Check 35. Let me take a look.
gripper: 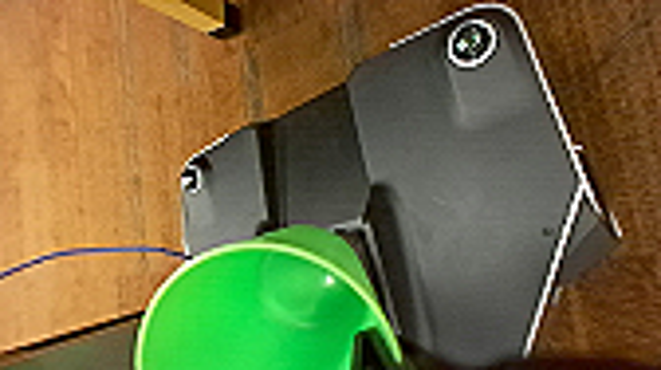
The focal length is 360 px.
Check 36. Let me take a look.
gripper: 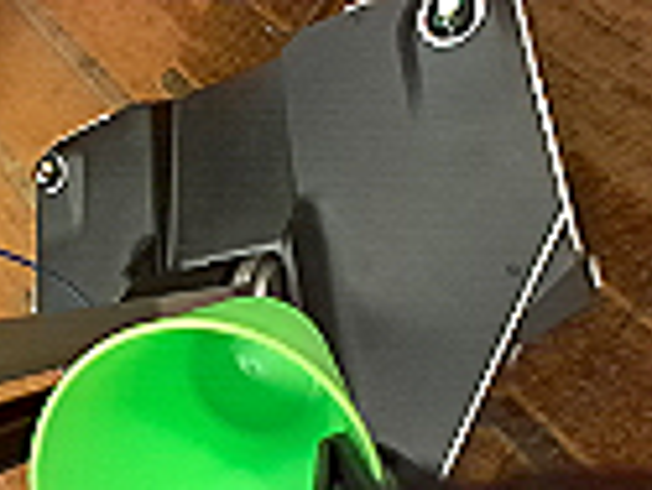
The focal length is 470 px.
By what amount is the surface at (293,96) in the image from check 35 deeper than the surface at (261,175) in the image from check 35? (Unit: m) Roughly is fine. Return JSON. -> {"value_m": 0.30}
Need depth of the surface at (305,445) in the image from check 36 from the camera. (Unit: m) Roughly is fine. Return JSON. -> {"value_m": 0.17}
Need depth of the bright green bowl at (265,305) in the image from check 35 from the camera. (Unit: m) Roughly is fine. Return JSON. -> {"value_m": 0.17}
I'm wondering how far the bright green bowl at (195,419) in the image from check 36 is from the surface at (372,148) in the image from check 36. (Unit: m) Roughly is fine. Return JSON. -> {"value_m": 0.32}
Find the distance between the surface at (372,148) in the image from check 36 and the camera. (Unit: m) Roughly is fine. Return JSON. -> {"value_m": 0.43}
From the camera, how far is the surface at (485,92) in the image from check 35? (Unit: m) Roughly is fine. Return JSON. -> {"value_m": 0.42}
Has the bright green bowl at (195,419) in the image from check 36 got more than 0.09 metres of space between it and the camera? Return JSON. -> {"value": true}
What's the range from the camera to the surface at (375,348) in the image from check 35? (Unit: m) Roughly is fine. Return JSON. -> {"value_m": 0.11}
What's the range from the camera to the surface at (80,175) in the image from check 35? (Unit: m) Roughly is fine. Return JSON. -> {"value_m": 1.47}
